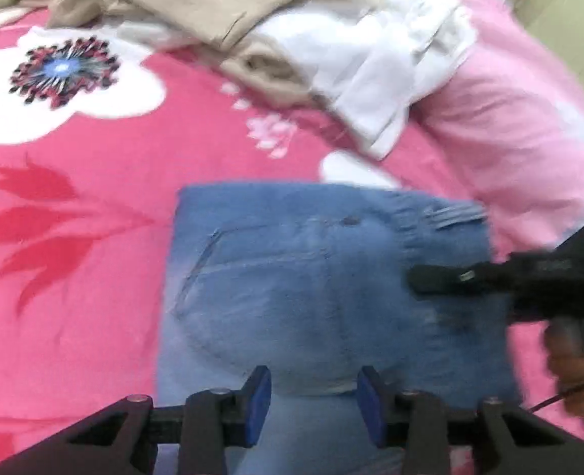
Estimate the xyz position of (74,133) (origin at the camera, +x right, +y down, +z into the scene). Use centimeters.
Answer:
(-18.9, -9.6, 27.8)

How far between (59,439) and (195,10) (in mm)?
401

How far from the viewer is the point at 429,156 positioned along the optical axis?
46.3 centimetres

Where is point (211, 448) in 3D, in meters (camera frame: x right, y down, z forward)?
(-0.017, 0.043, 0.067)

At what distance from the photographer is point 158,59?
0.359 m

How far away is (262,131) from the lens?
36.6cm

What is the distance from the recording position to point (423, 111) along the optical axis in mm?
483

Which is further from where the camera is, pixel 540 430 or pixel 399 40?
pixel 399 40

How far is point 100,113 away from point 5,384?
24.1 centimetres

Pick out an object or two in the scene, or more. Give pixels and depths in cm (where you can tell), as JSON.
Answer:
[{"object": "pink bedspread", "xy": [59, 244], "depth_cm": 22.6}, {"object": "jeans", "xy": [327, 285]}]

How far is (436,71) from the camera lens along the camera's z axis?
0.429m

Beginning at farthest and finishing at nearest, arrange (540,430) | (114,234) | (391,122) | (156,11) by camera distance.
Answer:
1. (391,122)
2. (156,11)
3. (114,234)
4. (540,430)

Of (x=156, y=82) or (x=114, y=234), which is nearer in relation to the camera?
(x=114, y=234)

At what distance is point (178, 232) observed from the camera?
238 millimetres

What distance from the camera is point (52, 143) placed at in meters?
0.263

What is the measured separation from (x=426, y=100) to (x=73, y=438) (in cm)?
52.6

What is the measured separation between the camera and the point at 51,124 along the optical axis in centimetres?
27.3

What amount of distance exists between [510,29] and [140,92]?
559mm
